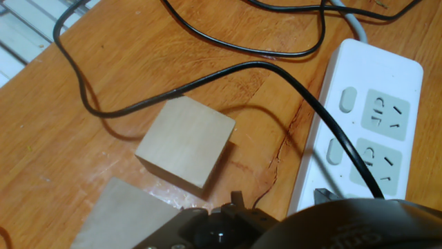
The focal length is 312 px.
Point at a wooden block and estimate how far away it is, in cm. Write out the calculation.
Position in the image: (184, 140)
Edge pixels: (151, 126), (219, 159)
Span in pixels = √((219 − 151)² + (159 − 126)²) = 76 px
Real span ≈ 4.9 cm
Depth = focal length × real span ÷ span in pixels = 312 × 4.9 ÷ 76 = 20.1 cm
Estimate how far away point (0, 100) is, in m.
0.250
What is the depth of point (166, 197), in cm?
23.4
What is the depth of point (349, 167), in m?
0.223
